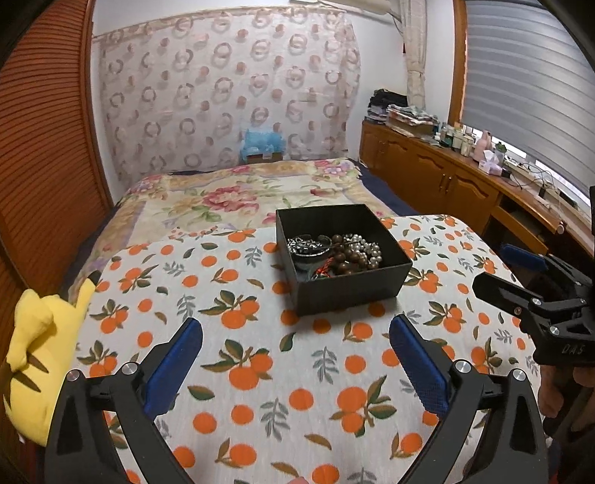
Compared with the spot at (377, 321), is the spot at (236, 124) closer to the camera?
nope
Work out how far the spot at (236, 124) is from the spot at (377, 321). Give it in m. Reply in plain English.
Around 1.98 m.
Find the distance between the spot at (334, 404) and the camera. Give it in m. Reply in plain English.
That's 0.16 m.
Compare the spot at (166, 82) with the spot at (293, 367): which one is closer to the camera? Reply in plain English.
I'd say the spot at (293, 367).
